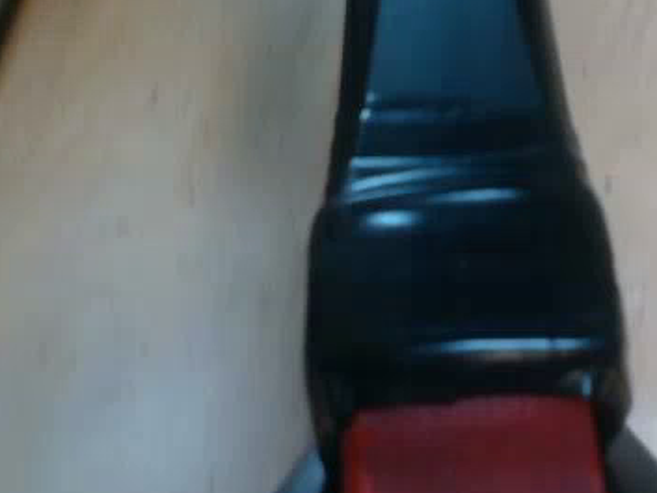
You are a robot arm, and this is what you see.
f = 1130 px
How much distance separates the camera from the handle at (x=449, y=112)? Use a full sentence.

The camera is separated from the handle at (x=449, y=112) by 10.5 centimetres.

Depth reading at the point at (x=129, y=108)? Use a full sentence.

From where the picture was taken, the point at (x=129, y=108) is about 29.6 centimetres away.

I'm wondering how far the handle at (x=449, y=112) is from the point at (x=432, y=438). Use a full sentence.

The straight-line distance between the point at (x=432, y=438) and the handle at (x=449, y=112) is 3.2 centimetres.

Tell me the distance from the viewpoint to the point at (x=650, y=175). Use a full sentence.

In this image, the depth of the point at (x=650, y=175) is roughly 27.8 centimetres.

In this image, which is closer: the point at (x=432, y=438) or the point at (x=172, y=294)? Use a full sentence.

The point at (x=432, y=438) and the point at (x=172, y=294) differ in depth, and the closer of them is the point at (x=432, y=438).

